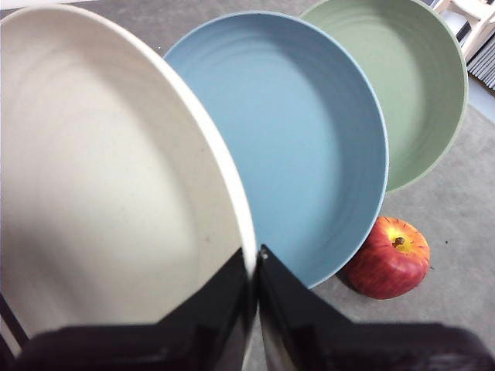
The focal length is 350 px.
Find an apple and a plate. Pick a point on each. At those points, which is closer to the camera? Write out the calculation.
Apple: pixel (389, 259), depth ≈ 30.0 cm
Plate: pixel (108, 178), depth ≈ 16.6 cm
Comparison: 16.6 < 30.0
Closer to the camera: plate
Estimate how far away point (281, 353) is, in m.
0.084
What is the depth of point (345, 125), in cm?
22.6
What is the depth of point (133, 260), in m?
0.169
